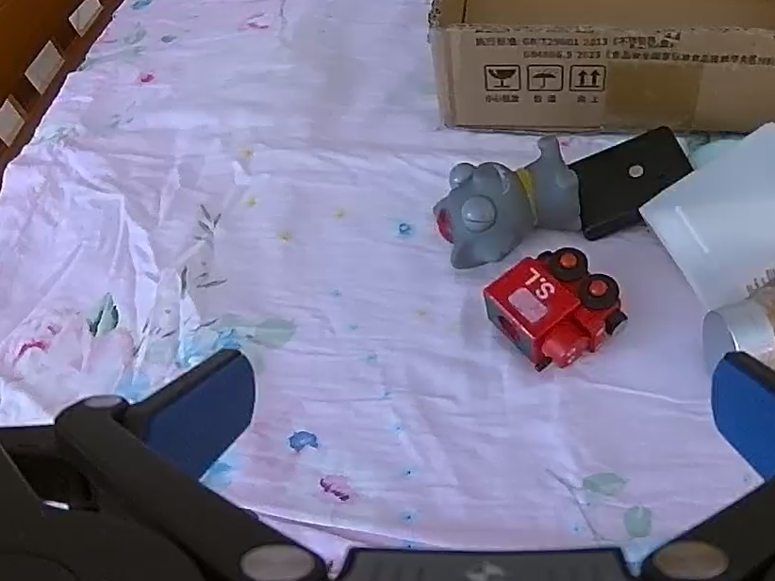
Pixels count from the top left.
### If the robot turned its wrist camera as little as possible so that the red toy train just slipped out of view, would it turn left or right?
left

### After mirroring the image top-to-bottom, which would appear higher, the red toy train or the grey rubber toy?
the red toy train

